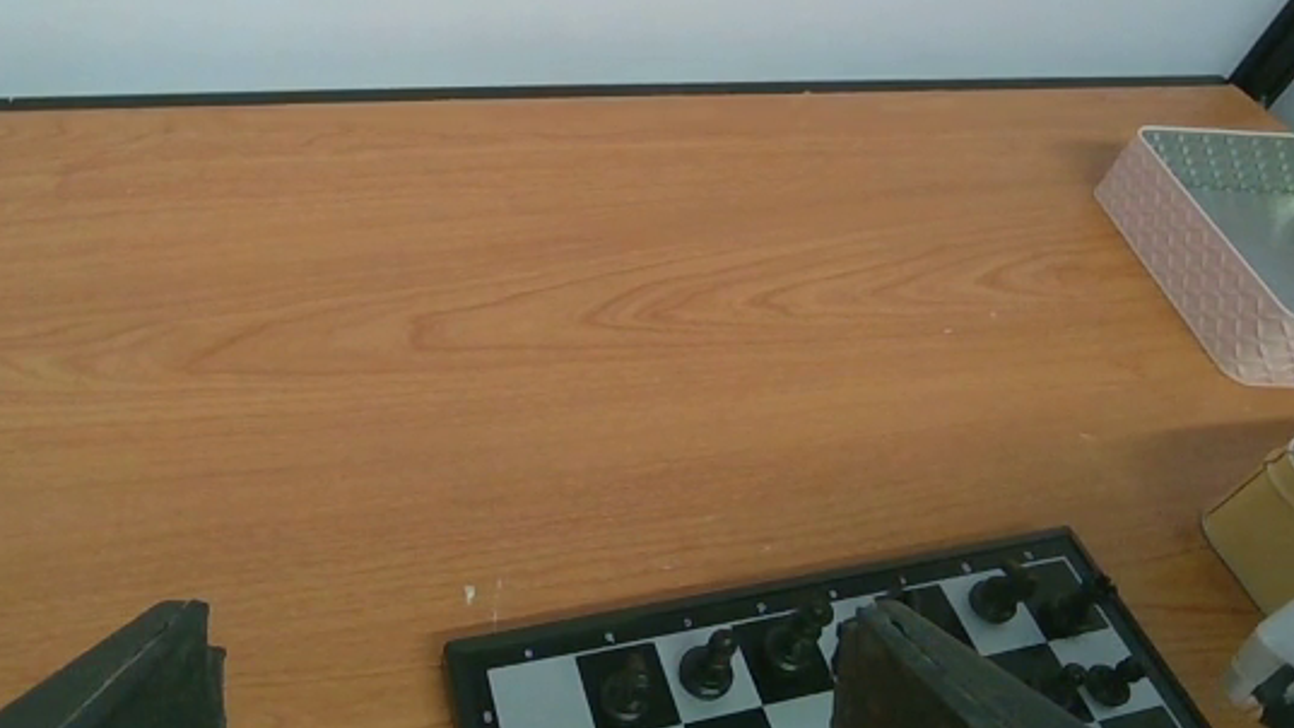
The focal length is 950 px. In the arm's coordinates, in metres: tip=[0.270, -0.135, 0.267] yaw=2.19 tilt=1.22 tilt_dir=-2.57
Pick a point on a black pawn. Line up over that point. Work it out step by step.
Black pawn: at (709, 661)
Spot straight below the gripper: below the image
Gap right in the image: about 0.092 m
Gap up in the image: about 0.109 m
Image right, in the arm's axes = (cos(yaw), sin(yaw)) = (cos(2.19), sin(2.19)) = (-0.580, 0.814)
Image up, in the arm's axes = (-sin(yaw), cos(yaw)) = (-0.814, -0.580)
Move = gap right * image right + gap up * image up = 0.092 * (-0.580, 0.814) + 0.109 * (-0.814, -0.580) = (-0.142, 0.012) m
New position = tip + move = (0.270, -0.135) + (-0.142, 0.012) = (0.128, -0.123) m
Length of the move = sqrt((-0.142)^2 + 0.012^2) = 0.143 m
Lined up already (within 0.02 m)? 0.143 >= 0.02, so no
